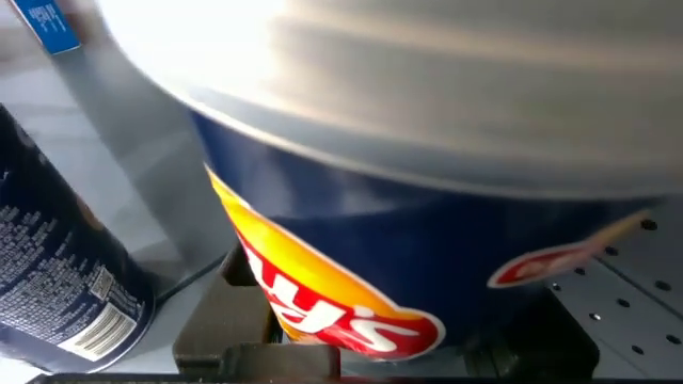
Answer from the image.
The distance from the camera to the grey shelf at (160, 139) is 30.6 cm.
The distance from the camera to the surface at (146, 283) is 21.2 cm.
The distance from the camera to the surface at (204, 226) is 25.3 cm.
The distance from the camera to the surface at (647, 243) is 15.9 cm.
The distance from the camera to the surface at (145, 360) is 19.5 cm.
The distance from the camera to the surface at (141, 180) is 27.5 cm.
